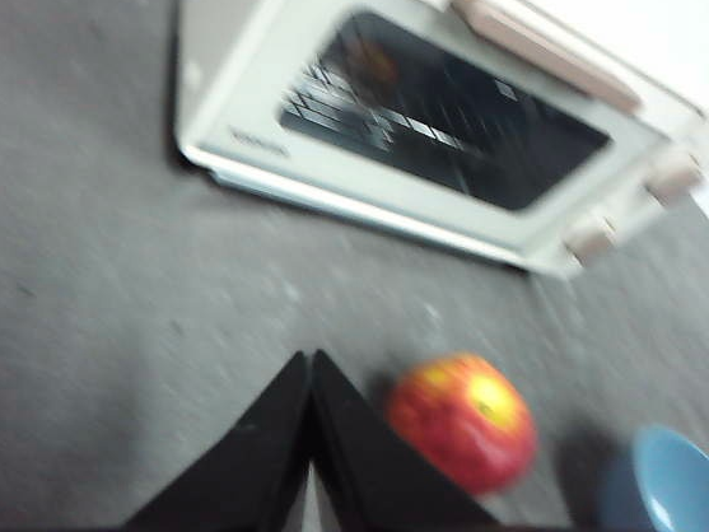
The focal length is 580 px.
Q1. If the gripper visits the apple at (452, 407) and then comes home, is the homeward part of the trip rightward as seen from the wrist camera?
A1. No.

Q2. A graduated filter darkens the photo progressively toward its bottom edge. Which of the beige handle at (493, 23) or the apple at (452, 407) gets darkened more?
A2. The apple.

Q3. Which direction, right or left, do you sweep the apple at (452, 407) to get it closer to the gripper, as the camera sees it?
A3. Left.

